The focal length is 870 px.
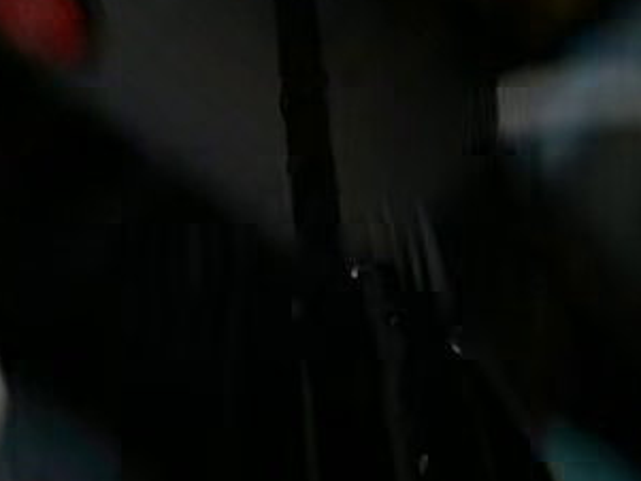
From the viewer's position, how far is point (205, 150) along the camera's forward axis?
0.31m

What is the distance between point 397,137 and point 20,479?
18.4 centimetres

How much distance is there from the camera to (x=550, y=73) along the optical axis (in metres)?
0.35

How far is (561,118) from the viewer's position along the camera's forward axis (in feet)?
1.14

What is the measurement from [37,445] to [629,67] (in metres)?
0.27

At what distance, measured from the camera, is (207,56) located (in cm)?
28.3

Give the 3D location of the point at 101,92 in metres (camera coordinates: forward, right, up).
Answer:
(0.289, -0.074, 0.051)

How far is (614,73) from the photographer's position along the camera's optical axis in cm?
34.3

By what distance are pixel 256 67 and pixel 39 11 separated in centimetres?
7.2

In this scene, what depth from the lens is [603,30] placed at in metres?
0.35

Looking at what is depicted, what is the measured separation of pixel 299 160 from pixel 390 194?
200 millimetres

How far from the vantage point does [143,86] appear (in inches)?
11.29

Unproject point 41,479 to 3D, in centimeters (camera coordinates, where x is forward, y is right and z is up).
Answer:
(31.7, -10.1, -8.6)

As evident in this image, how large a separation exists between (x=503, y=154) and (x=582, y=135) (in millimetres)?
30

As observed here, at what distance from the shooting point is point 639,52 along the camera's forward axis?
341 mm

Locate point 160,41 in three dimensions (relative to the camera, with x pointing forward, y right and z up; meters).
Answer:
(0.277, -0.052, 0.065)

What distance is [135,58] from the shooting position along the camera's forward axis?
0.917ft
